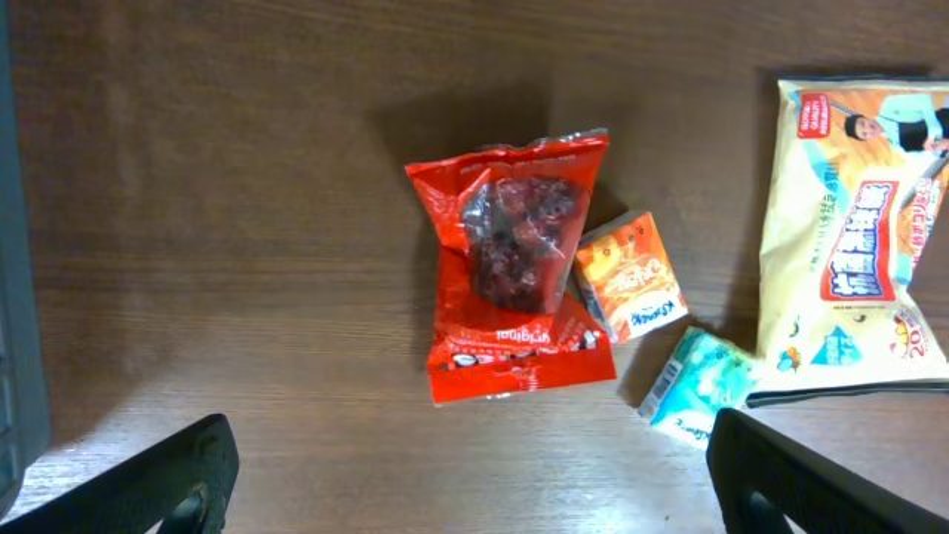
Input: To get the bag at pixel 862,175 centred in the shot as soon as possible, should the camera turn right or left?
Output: Right
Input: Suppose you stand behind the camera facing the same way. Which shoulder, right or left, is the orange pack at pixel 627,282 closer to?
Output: Right
